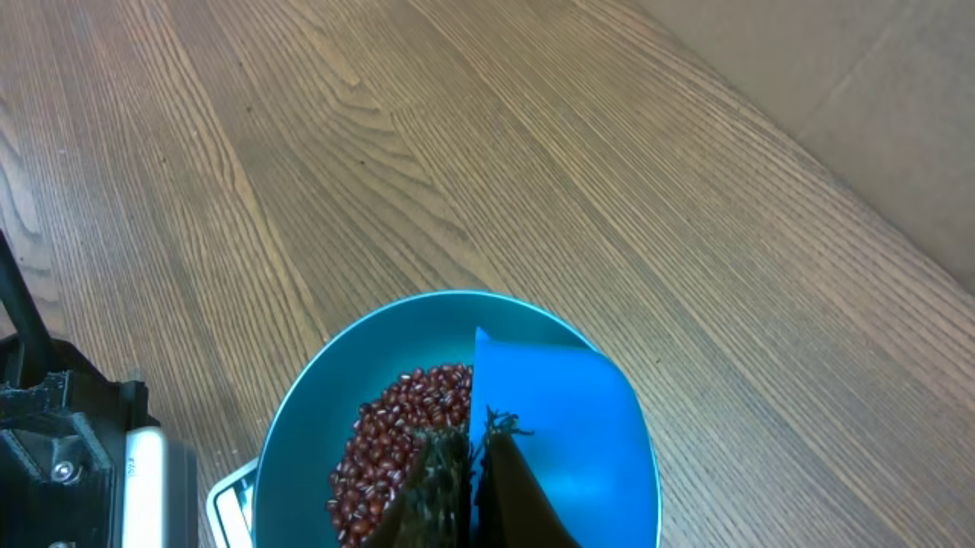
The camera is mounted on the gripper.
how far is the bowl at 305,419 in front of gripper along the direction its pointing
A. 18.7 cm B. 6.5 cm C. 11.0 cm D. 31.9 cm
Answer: C
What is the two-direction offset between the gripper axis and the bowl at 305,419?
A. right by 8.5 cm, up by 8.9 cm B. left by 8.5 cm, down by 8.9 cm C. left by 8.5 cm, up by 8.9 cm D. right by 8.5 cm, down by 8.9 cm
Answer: B
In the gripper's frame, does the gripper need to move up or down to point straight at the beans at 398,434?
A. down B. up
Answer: A
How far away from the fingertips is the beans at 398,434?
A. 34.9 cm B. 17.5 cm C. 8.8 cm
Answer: B
